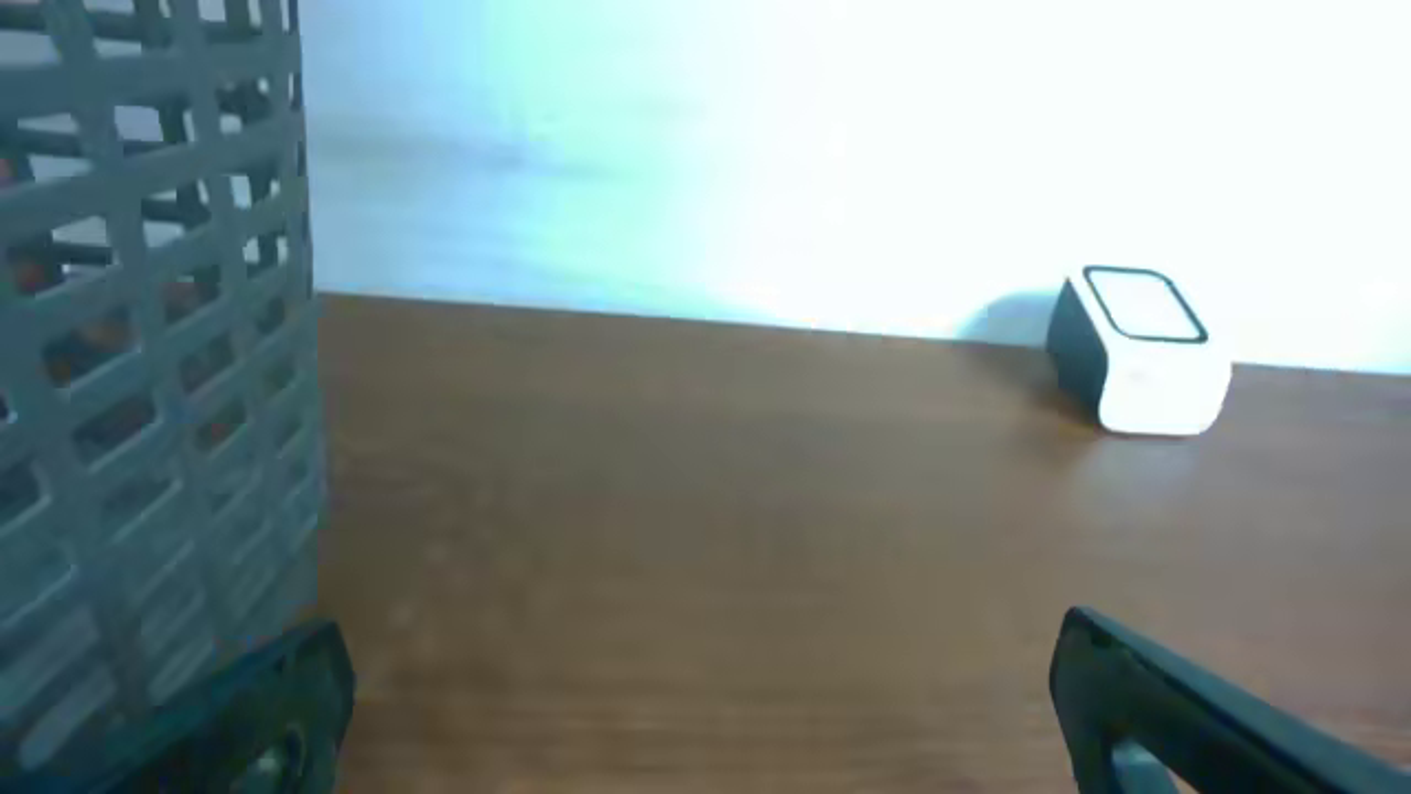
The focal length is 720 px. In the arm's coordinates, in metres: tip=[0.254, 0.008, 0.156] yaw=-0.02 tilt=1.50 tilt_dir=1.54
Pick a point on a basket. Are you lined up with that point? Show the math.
Basket: pixel (153, 398)
Spot straight below the gripper: below the image
Error right in the image ≈ -0.145 m
Error up in the image ≈ 0.098 m
Image right, in the arm's axes = (cos(yaw), sin(yaw)) = (cos(-0.02), sin(-0.02)) = (1.000, -0.020)
Image up, in the arm's axes = (-sin(yaw), cos(yaw)) = (0.020, 1.000)
Move = error right × image right + error up × image up = -0.145 × (1.000, -0.020) + 0.098 × (0.020, 1.000) = (-0.143, 0.101) m
Goal = tip + move = (0.254, 0.008) + (-0.143, 0.101) = (0.111, 0.109) m
Length of the move = √((-0.143)² + 0.101²) = 0.175 m
Lined up (within 0.02 m)? 0.175 ≥ 0.02, so no
